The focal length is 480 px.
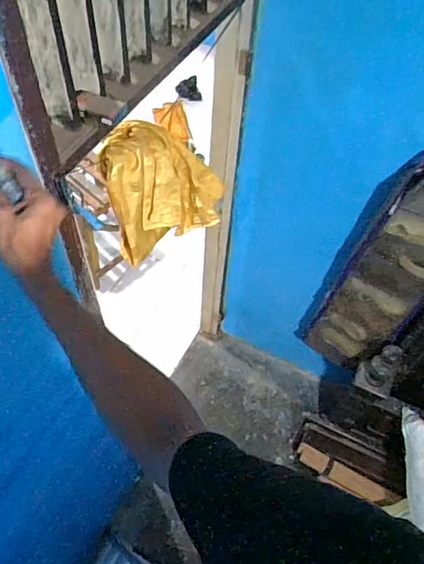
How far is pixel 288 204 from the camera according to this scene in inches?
69.88

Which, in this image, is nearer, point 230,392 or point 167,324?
point 230,392

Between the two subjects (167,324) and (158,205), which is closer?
(158,205)

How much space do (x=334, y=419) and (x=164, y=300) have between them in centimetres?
105.9

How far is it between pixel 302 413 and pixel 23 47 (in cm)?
196.9

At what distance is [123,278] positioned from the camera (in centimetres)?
257.5

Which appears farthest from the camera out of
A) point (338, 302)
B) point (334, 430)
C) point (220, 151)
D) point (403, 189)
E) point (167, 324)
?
point (167, 324)

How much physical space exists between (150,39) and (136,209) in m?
0.32

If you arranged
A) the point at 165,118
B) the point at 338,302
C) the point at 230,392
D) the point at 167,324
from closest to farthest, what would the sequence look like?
the point at 165,118
the point at 338,302
the point at 230,392
the point at 167,324

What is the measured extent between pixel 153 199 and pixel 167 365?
1.57 metres

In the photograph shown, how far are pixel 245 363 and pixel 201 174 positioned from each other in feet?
4.54

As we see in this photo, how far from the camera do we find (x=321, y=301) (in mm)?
1839

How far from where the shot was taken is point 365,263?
63.12 inches

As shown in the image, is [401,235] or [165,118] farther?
[401,235]

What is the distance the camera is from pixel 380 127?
1.38 meters

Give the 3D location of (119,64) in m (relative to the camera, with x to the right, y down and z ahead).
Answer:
(-0.167, -0.393, 0.878)

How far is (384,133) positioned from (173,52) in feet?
2.23

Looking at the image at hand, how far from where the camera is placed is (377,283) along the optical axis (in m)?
1.62

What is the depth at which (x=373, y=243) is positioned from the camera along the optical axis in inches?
60.48

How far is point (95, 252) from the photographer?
8.052 feet

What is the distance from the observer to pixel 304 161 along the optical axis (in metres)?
1.64

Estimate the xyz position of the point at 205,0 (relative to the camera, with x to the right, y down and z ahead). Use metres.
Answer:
(-0.015, -0.597, 1.037)

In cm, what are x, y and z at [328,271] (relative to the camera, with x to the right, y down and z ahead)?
(41.8, -3.7, 174.2)
